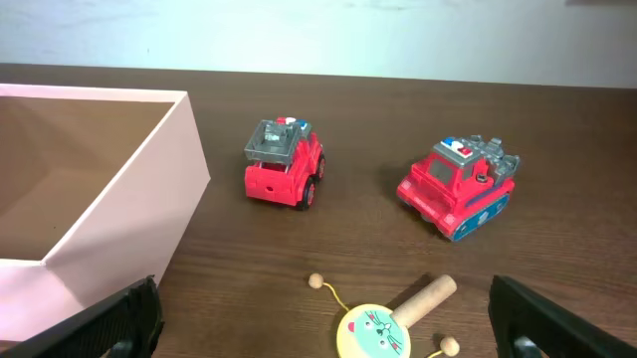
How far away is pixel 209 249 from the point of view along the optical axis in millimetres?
285

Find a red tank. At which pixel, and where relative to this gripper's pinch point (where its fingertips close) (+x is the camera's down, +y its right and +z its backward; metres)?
(460, 187), offset (-0.027, 0.119, -0.170)

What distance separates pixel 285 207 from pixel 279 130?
0.08 m

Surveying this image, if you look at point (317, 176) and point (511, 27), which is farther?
point (511, 27)

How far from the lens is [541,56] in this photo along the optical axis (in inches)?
21.24

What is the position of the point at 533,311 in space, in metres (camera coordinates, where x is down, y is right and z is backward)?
(0.031, 0.051, -0.075)

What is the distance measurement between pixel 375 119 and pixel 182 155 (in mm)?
277

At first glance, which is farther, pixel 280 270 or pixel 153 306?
pixel 280 270

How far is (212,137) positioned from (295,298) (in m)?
0.25

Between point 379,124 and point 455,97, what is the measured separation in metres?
0.16

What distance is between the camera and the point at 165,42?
57.0cm

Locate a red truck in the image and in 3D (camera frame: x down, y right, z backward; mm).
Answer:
[286, 163], at (-12, -25, -275)

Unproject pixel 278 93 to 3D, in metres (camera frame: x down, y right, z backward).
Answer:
(-0.135, -0.060, -0.520)

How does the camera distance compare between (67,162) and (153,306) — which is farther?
(67,162)

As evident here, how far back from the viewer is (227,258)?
27.8 centimetres

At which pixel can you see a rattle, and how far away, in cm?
[383, 326], 22.2 cm

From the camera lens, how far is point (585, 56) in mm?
534

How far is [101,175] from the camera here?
0.35m

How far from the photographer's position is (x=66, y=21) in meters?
0.56

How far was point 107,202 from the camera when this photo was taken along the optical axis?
0.625ft
